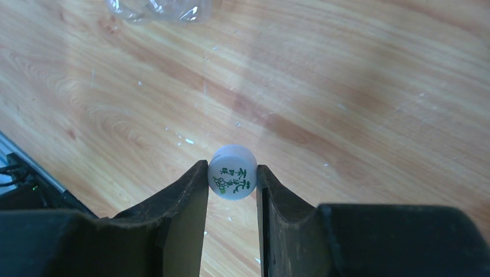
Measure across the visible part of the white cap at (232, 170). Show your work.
Physical size: about 3.1 cm
Endpoints: (232, 145), (232, 199)
Size in the image = 199 - 145 = 54 px
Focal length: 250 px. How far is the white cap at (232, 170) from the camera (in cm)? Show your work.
Depth = focal length * physical size / size in the image = 250 * 3.1 / 54 = 14.4 cm
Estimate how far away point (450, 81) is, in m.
0.120
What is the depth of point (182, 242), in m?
0.090
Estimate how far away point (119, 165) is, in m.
0.285
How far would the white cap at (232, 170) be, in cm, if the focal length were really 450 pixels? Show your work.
Depth = focal length * physical size / size in the image = 450 * 3.1 / 54 = 25.8 cm
